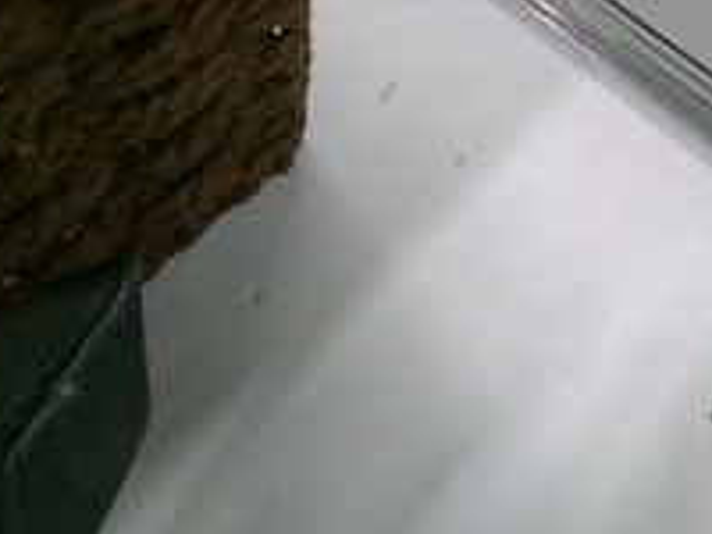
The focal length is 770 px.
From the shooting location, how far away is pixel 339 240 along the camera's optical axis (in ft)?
0.490

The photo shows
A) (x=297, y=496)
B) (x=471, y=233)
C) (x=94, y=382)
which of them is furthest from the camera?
(x=471, y=233)

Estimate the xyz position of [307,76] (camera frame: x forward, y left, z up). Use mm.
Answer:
(133, 8, 33)

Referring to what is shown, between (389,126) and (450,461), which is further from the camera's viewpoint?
(389,126)

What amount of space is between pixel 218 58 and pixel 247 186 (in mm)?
34

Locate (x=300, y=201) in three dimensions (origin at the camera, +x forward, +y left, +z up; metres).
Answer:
(0.152, 0.011, 0.013)

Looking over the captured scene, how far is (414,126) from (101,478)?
0.341 ft

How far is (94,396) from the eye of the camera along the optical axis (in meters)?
0.079

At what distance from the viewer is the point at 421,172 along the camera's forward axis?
15.7cm

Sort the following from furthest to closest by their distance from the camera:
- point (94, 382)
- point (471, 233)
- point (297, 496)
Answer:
point (471, 233), point (297, 496), point (94, 382)

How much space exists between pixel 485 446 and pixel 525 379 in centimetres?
1.5

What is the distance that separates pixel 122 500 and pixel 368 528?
0.134 feet

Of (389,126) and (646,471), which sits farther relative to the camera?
(389,126)

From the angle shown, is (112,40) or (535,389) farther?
(535,389)

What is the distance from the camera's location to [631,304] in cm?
15.0

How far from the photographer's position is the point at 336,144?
15.8 centimetres

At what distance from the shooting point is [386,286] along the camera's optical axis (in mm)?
147

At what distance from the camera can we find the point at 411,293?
0.147m

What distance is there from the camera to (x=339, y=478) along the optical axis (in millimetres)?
132

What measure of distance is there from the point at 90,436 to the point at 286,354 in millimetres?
63

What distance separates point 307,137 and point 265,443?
0.062m

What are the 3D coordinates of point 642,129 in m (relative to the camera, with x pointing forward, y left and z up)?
(0.167, -0.062, 0.030)

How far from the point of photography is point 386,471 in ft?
0.436
